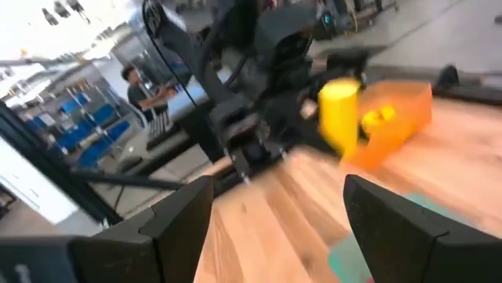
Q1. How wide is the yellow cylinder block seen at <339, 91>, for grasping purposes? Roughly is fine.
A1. About 0.03 m.

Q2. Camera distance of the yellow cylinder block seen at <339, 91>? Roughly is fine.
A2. About 0.24 m.

